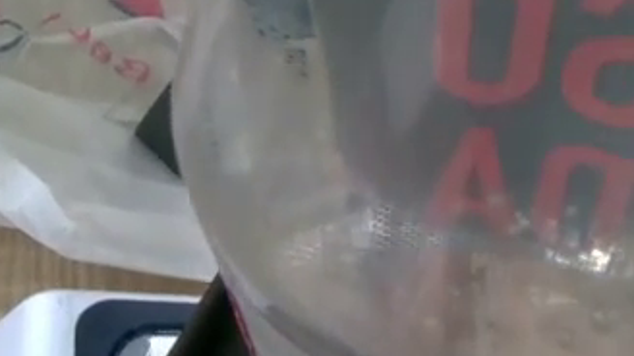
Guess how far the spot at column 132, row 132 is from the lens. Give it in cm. 32.4 centimetres
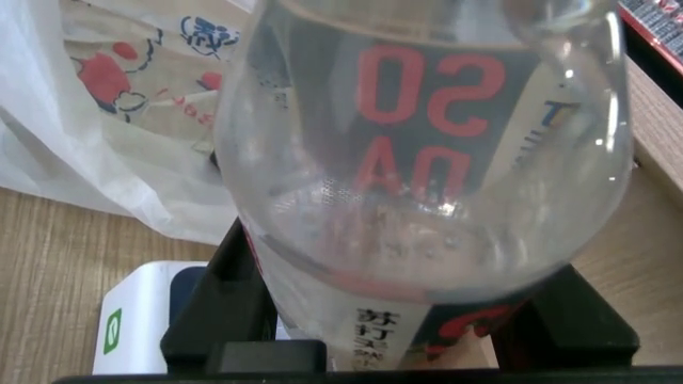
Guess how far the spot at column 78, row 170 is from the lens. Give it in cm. 18.0 centimetres
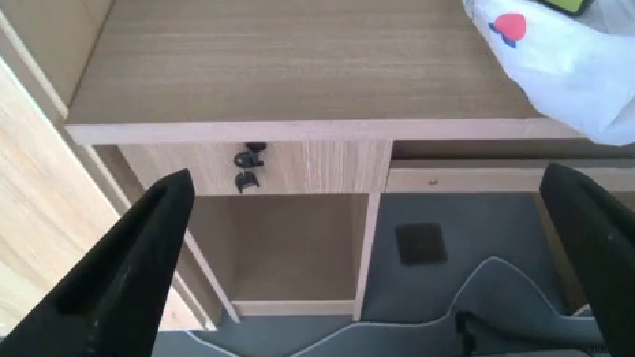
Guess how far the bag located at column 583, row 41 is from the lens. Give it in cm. 36.4 centimetres
